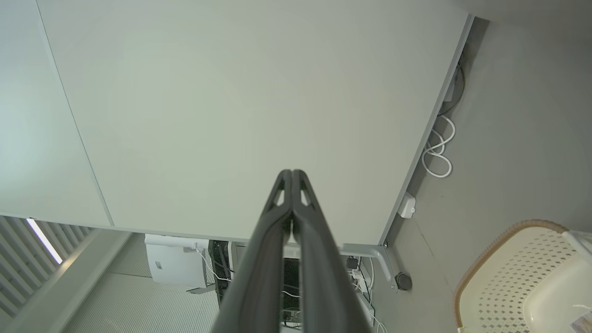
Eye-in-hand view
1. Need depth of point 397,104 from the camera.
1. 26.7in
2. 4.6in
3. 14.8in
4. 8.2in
1.
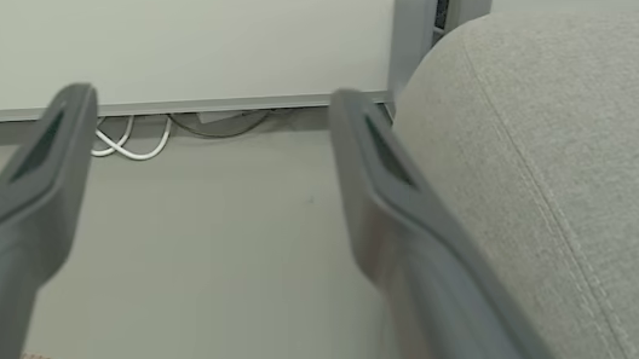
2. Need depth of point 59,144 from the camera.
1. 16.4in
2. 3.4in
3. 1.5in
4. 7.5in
2.
